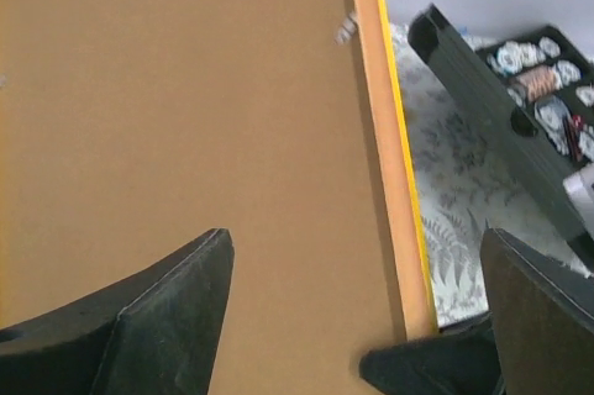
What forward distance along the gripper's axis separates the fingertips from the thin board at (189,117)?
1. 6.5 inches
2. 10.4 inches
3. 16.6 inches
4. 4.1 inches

1

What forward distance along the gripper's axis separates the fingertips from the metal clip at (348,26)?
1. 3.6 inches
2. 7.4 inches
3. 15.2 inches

2

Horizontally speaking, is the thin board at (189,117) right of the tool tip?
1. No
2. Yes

1

